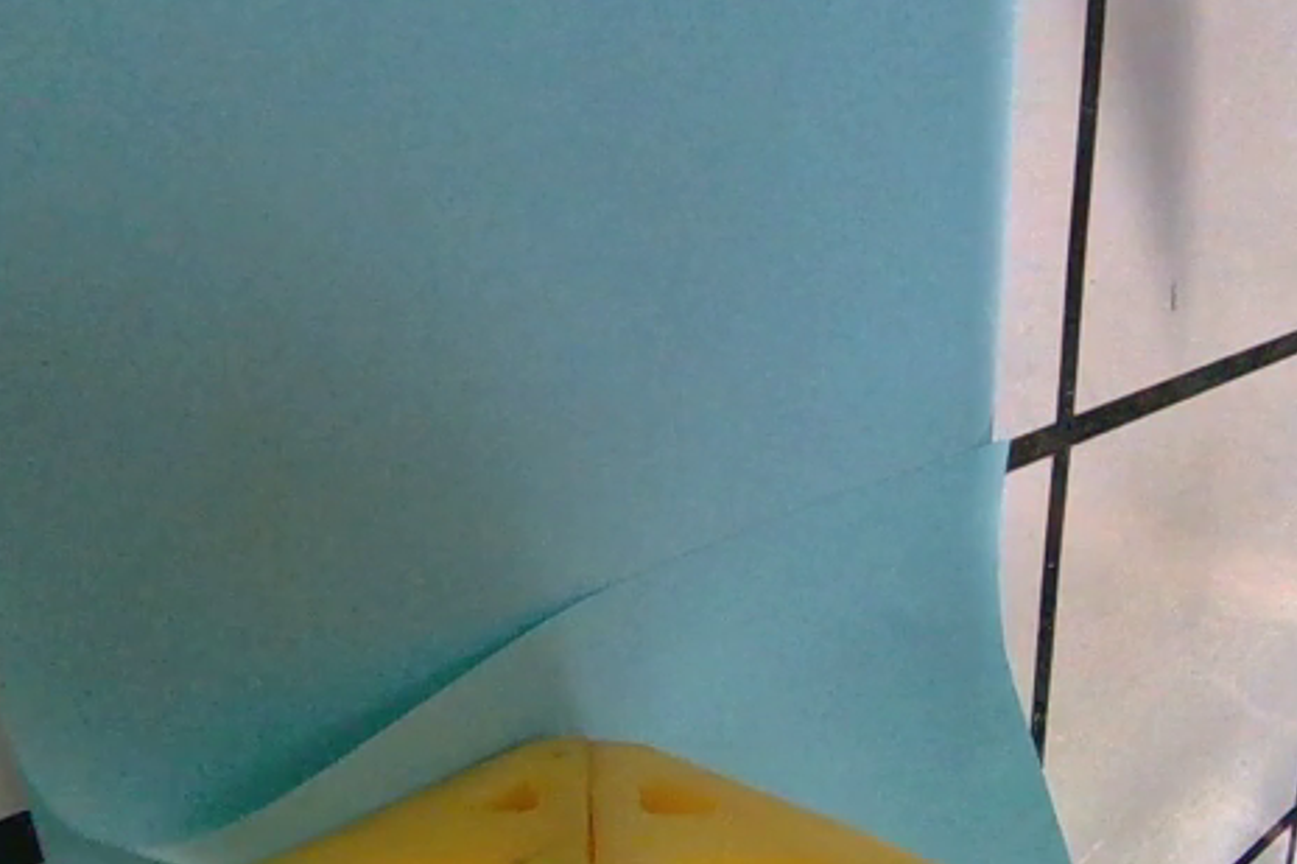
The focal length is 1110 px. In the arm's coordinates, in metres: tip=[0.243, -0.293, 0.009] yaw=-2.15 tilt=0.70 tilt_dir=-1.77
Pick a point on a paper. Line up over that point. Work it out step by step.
Paper: pixel (417, 152)
Where the gripper would land: (567, 791)
Offset right in the picture ≈ -0.013 m
Offset up in the picture ≈ 0.053 m
Picture right, in the arm's axes = (cos(yaw), sin(yaw)) = (cos(-2.15), sin(-2.15)) = (-0.547, -0.837)
Picture up, in the arm's axes = (-sin(yaw), cos(yaw)) = (0.837, -0.547)
Move = offset right × picture right + offset up × picture up = -0.013 × (-0.547, -0.837) + 0.053 × (0.837, -0.547) = (0.051, -0.018) m
Goal = tip + move = (0.243, -0.293) + (0.051, -0.018) = (0.294, -0.311) m
Distance to move = √(0.051² + (-0.018)²) = 0.054 m
Lined up to begin with (within 0.02 m)? 0.054 ≥ 0.02, so no
